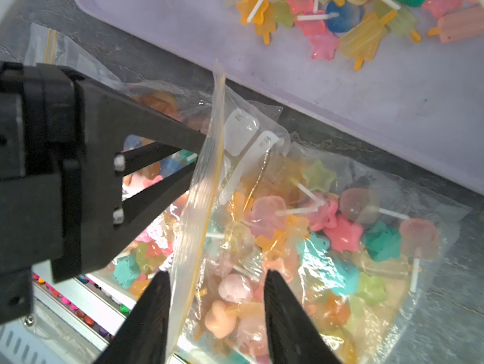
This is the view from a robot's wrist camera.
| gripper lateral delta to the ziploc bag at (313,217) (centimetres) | right: 6 |
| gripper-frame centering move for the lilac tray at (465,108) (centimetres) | right: 16 and up: 4 |
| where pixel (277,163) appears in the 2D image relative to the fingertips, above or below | above |
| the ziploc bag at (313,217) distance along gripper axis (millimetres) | 64 |
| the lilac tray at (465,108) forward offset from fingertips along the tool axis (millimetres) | 88 |
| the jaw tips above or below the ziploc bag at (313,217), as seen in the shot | below |
